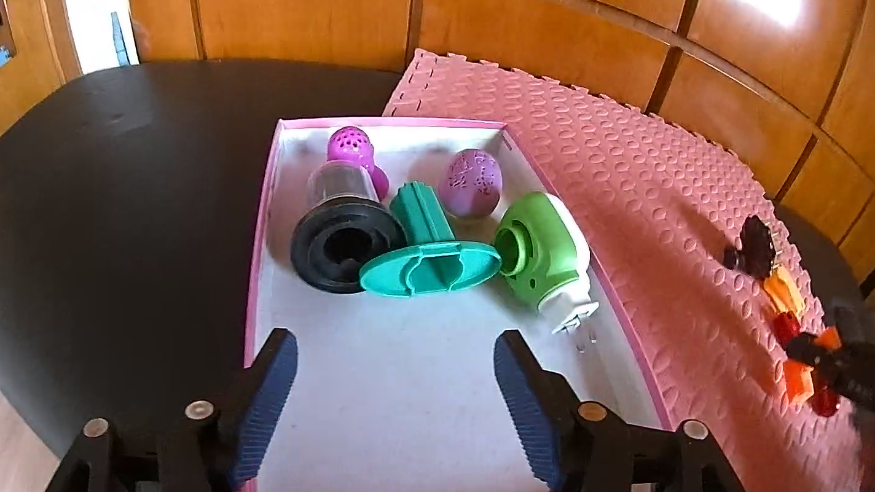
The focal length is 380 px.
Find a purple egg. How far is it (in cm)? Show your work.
Pixel: (471, 181)
Opposite edges: (446, 173), (499, 199)
Apparent size = sqrt((499 - 446)**2 + (199 - 173)**2) = 59 px
True size ~ 3.9 cm
Depth = focal length * true size / apparent size = 380 * 3.9 / 59 = 25.1 cm
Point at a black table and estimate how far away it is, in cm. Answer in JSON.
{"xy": [90, 199], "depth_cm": 29.9}
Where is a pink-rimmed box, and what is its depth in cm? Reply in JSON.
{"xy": [259, 273], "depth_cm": 18.3}
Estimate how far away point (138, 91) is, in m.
0.478
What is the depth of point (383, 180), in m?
0.266
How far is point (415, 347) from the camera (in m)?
0.188
